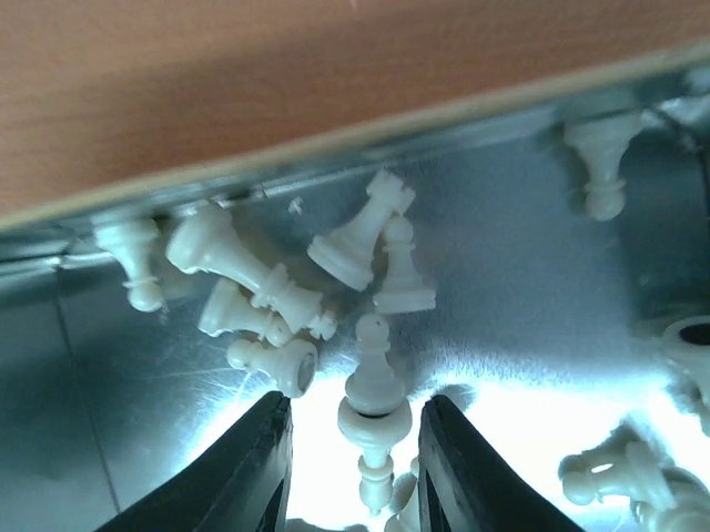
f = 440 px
How far are the spot at (x=281, y=417) and the tiny cream-white plastic chessmen at (x=237, y=273) from each other?
Options: 81 millimetres | 162 millimetres | 40 millimetres | 326 millimetres
40 millimetres

Looking at this photo, what's the depth of the tiny cream-white plastic chessmen at (x=237, y=273)?
Options: 55 millimetres | 110 millimetres | 219 millimetres
110 millimetres

Depth of the spot at (x=314, y=27) from the viewer?
Options: 168 millimetres | 79 millimetres | 115 millimetres
115 millimetres

Compared with the spot at (x=281, y=417), is the spot at (x=353, y=180) closer to the camera?
Options: Yes | No
No

For this image, determine the depth of the spot at (x=632, y=105).
Options: 54 millimetres | 90 millimetres
90 millimetres

Range to the spot at (x=662, y=47)?
Options: 61 millimetres | 105 millimetres
105 millimetres

what depth is the spot at (x=661, y=339) at
Options: 67 millimetres | 42 millimetres | 107 millimetres | 170 millimetres
107 millimetres

